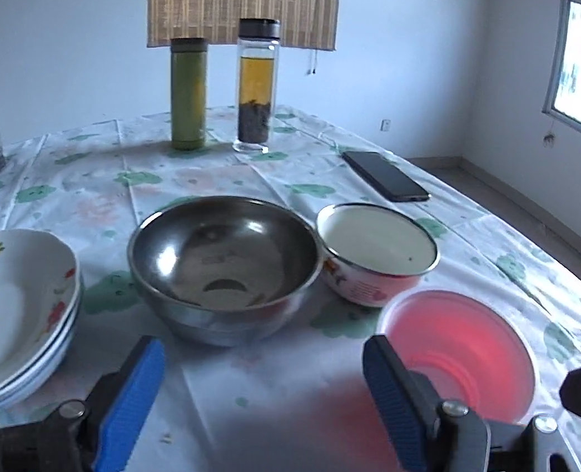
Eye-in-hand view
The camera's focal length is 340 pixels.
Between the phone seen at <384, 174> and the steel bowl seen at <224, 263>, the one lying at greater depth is the phone.
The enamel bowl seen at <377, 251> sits 31.3 cm from the camera.
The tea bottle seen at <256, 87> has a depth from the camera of 48.6 cm.
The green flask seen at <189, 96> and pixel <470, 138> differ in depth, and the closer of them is the green flask seen at <189, 96>.
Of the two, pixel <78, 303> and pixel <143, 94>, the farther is pixel <143, 94>.
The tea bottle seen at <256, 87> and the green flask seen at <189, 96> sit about 10.5 cm from each other.
